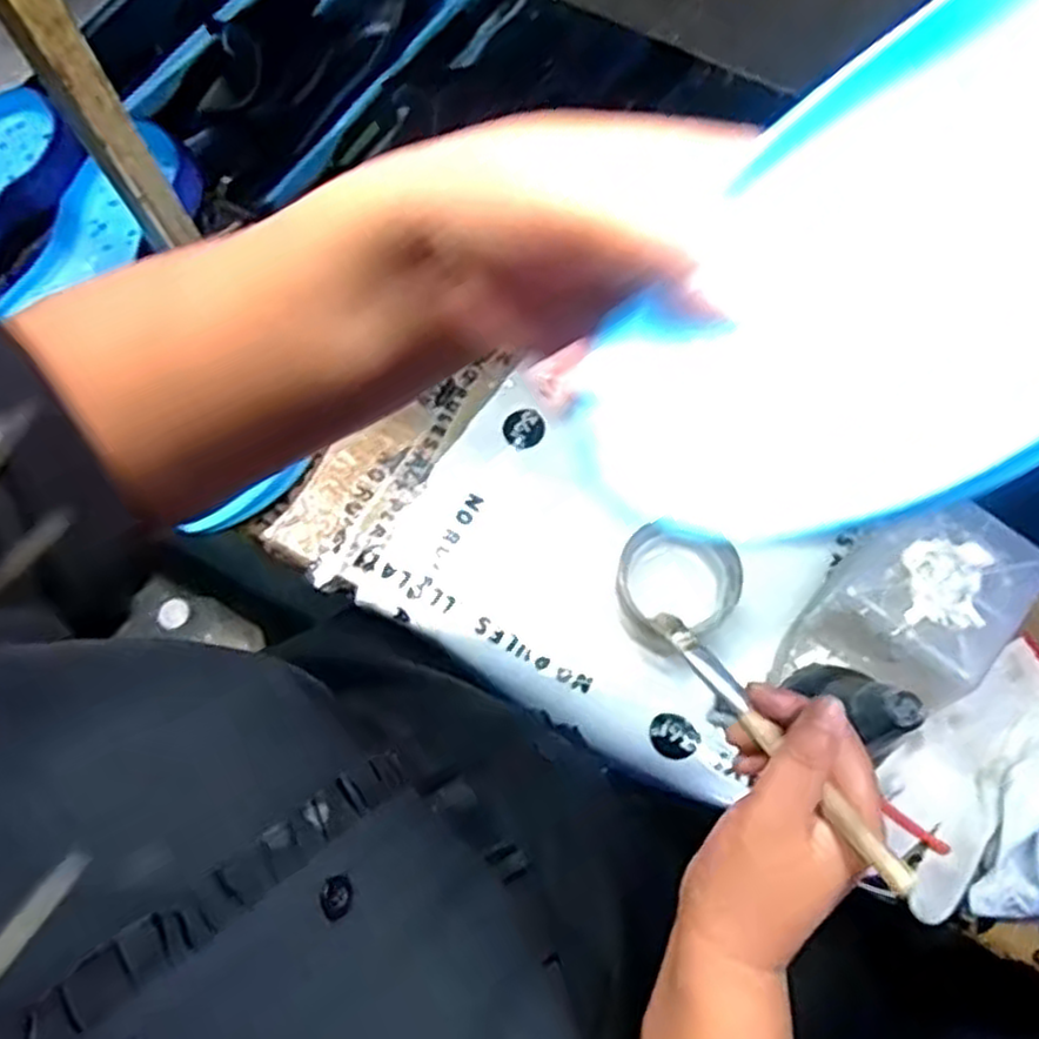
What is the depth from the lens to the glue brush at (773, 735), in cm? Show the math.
Edges: (659, 616), (910, 891)
Real size across the line of sight ≈ 16.2 cm
Size in the image = √((910 - 659)² + (891 - 616)²) = 372 px
Focal length ≈ 840 px
Depth = focal length · real size / size in the image = 840 · 16.2 / 372 = 36.6 cm
